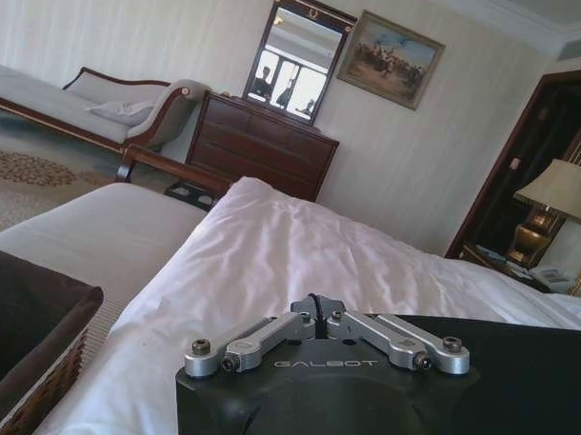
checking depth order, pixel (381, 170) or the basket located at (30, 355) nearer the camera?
It's the basket located at (30, 355).
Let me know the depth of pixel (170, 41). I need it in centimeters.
About 330.7 cm from the camera.
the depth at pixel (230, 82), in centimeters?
Approximately 340.6 cm.
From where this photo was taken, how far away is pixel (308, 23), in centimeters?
324.2 cm.
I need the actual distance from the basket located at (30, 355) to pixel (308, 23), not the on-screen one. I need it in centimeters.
My estimate is 339.9 cm.
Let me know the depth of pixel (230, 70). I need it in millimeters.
Depth: 3380 mm.
